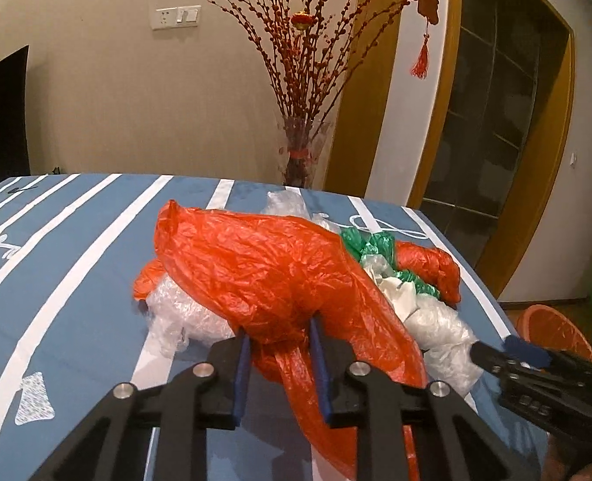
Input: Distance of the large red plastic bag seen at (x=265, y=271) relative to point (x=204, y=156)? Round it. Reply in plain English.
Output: ~89 cm
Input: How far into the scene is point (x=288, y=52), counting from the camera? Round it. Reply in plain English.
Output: Estimated at 43 cm.
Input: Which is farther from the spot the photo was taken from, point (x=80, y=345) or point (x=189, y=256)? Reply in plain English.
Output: It would be point (x=80, y=345).
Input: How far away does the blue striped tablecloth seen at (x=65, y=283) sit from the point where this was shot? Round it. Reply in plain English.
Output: The depth is 20 cm.
